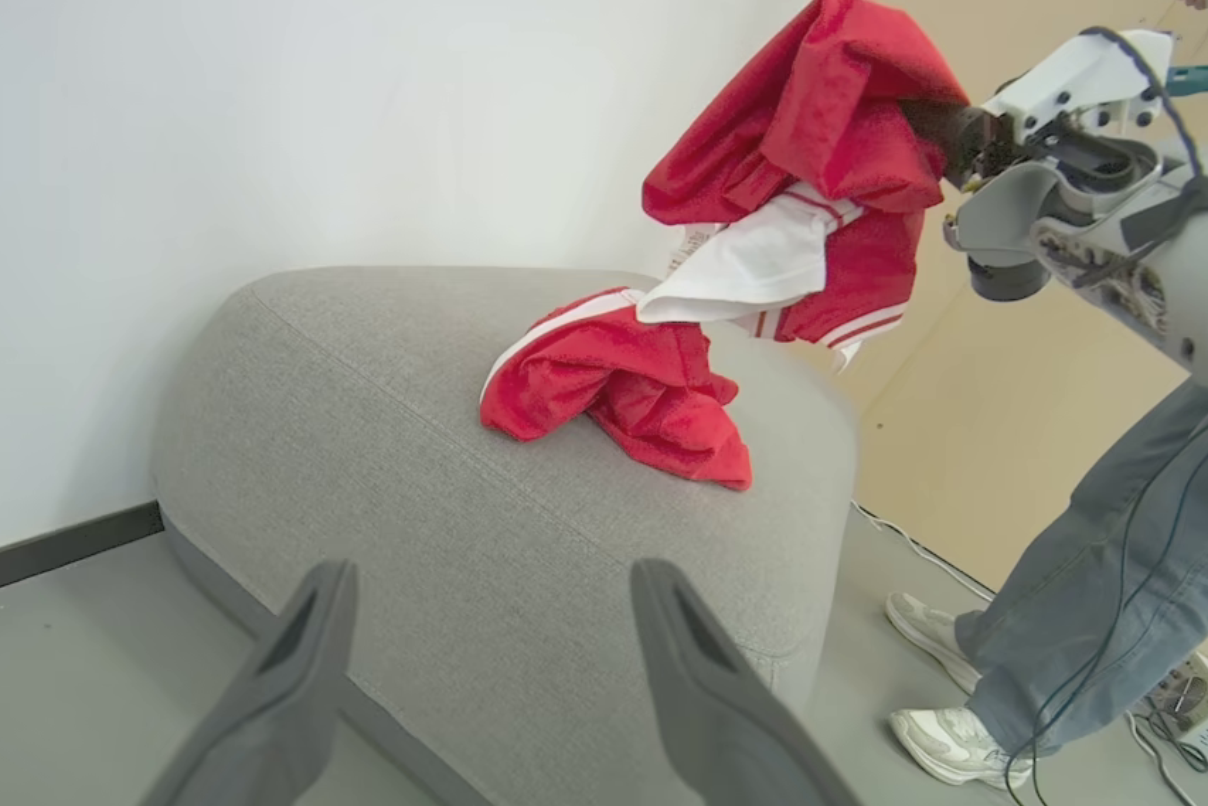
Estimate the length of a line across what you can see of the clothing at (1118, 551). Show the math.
Actual span ≈ 26.1 cm
Edges: (1071, 500), (1201, 642)
Span in the image = √((1201 − 1071)² + (642 − 500)²) = 193 px
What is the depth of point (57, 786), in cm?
47.8
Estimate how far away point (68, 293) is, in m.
0.483
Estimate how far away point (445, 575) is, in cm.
47.4
